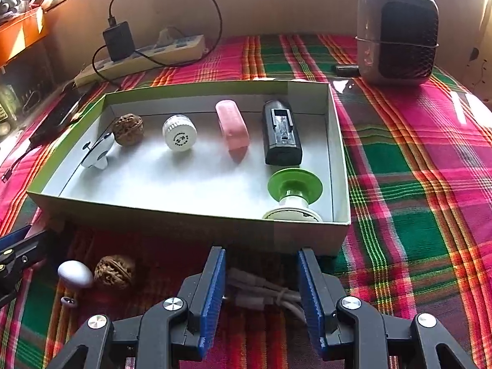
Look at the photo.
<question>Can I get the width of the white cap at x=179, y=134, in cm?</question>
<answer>2.7</answer>
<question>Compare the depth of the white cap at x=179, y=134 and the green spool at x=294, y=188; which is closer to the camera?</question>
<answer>green spool</answer>
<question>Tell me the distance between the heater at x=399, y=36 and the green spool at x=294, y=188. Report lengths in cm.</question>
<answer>23.3</answer>
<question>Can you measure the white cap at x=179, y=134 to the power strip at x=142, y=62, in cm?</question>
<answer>26.9</answer>
